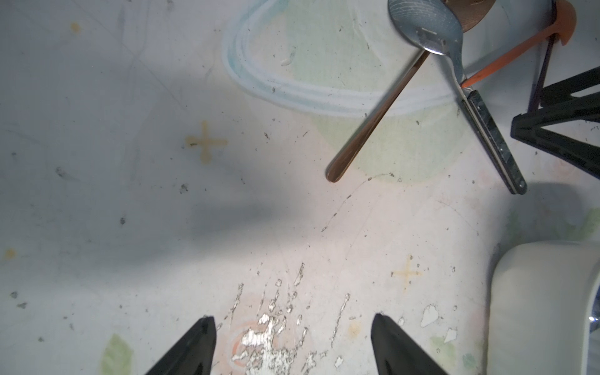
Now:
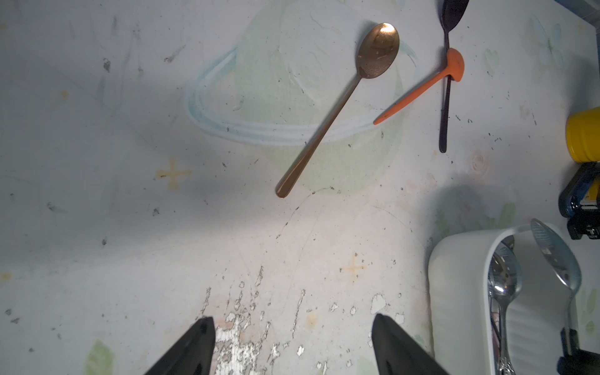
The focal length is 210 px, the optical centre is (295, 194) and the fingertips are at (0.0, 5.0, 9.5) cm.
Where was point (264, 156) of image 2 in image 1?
[315, 128]
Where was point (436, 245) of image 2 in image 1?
[505, 253]
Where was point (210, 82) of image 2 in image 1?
[255, 25]
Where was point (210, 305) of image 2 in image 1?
[242, 303]
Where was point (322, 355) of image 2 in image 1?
[362, 368]
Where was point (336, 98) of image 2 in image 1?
[408, 58]
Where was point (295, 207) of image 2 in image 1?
[346, 195]
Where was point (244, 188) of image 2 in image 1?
[289, 167]
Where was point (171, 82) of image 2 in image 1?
[207, 22]
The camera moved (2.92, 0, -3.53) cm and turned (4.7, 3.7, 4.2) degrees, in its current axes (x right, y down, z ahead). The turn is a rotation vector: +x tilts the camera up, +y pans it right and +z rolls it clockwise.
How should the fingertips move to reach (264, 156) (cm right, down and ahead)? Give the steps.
Same point in image 1: (315, 128)
Lens distortion: small
With the camera's turn undone = (315, 128) rotated by (-4.7, -3.7, -4.2) degrees = (297, 146)
Disparity in x = 297 - 264 = 33 px
Pixels from centre = 297 - 295 = 2 px
Depth = (focal length × move right - pixels from centre × move ahead) / disparity = (210 × 2.92 - 2 × (-3.53)) / 33 = (613.2 - (-7.06)) / 33 = 620.26 / 33 = 18.8 cm
Right of the camera ≈ -2.8 cm
Down from the camera ≈ -3.2 cm
From the fingertips = (right, down, depth) - fingertips = (-2.8, -3.2, 18.8) - (0.0, 5.0, 9.5) = (-2.8, -8.2, 9.3) cm
Between the fingers? no
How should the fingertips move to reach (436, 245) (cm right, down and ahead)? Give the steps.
Same point in image 1: (505, 253)
Lens distortion: small
With the camera's turn undone = (505, 253) rotated by (-4.7, -3.7, -4.2) degrees = (488, 253)
Disparity in x = 488 - 436 = 52 px
Pixels from centre = 488 - 295 = 193 px
Depth = (focal length × move right - pixels from centre × move ahead) / disparity = (210 × 2.92 - 193 × (-3.53)) / 52 = (613.2 - (-681.29)) / 52 = 1294.49 / 52 = 24.9 cm
Right of the camera ≈ 16.8 cm
Down from the camera ≈ 5.6 cm
From the fingertips = (right, down, depth) - fingertips = (16.8, 5.6, 24.9) - (0.0, 5.0, 9.5) = (16.8, 0.6, 15.4) cm
Between the fingers? no
